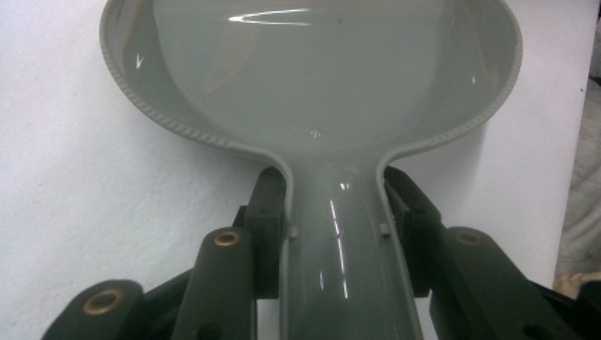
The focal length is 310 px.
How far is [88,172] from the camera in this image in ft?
0.436

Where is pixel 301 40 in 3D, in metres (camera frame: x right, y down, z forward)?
(0.001, -0.072, 0.171)

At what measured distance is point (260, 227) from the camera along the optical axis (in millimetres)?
74

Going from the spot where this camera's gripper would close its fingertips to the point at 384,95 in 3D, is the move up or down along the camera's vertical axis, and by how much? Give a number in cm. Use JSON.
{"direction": "up", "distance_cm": 4.5}

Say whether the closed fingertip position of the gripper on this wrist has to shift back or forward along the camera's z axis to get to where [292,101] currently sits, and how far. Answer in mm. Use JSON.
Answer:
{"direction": "forward", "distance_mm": 35}

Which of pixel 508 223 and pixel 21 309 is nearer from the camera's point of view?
pixel 21 309

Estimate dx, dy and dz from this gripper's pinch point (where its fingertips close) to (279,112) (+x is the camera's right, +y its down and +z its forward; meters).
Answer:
(-0.020, -0.033, 0.029)

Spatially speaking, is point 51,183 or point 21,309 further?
point 51,183

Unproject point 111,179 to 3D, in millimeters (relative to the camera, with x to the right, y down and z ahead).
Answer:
(-82, 4, 132)

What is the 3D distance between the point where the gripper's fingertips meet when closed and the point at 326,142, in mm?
28

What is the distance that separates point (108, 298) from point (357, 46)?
161 mm

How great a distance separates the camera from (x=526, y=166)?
5.93 inches

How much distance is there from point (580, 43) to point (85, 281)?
0.300m

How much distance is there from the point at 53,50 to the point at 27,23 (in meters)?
0.028

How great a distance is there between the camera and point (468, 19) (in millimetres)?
171

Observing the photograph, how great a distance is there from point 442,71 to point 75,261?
190 millimetres

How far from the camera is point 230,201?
0.405ft

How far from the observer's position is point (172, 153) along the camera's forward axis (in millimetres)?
139

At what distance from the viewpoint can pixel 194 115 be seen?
13.2 centimetres

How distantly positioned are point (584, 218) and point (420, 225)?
240mm

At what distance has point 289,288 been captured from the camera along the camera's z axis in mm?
75

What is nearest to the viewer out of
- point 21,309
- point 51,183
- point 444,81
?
point 21,309

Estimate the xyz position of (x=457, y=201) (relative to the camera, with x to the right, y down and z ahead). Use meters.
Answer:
(0.072, 0.015, 0.139)

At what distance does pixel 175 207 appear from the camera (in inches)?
5.06

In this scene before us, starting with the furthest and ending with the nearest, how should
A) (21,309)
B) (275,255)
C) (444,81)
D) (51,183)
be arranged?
(444,81)
(51,183)
(21,309)
(275,255)

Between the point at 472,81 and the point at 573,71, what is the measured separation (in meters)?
0.090

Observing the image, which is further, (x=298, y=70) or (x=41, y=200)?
(x=298, y=70)
